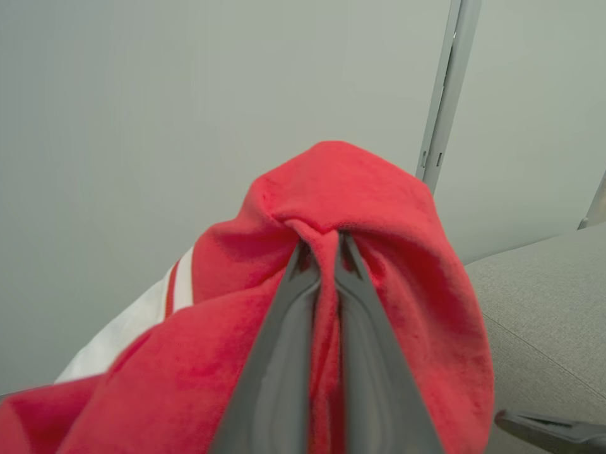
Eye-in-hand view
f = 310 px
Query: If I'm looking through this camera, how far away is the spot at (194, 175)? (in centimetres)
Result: 52.0 cm
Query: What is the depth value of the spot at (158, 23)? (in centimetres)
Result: 41.1 cm
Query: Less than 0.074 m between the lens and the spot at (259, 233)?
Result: no
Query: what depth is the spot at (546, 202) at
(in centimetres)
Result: 104.4 cm
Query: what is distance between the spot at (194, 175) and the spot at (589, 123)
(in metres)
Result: 1.271 m
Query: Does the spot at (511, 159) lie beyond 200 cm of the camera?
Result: no
